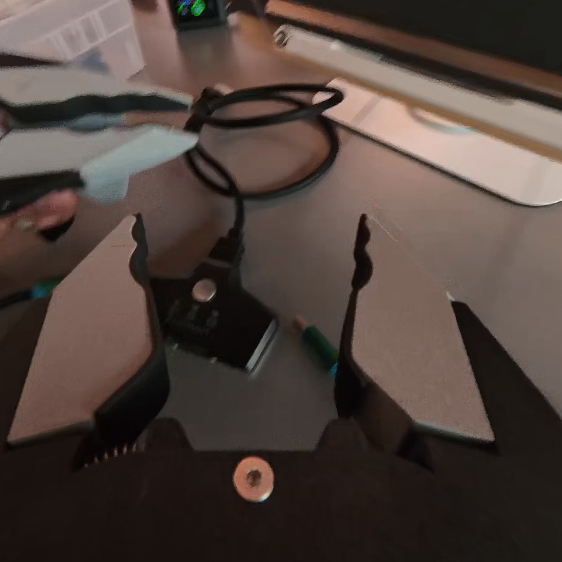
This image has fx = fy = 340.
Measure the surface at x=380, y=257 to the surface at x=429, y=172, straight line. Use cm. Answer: 21.2 cm
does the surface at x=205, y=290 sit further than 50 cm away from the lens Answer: nope
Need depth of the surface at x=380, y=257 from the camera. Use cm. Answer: 10.7 cm
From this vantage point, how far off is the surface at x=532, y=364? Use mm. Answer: 210 mm
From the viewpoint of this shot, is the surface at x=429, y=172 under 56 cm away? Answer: yep
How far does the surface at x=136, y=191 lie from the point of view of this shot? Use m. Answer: 0.283 m
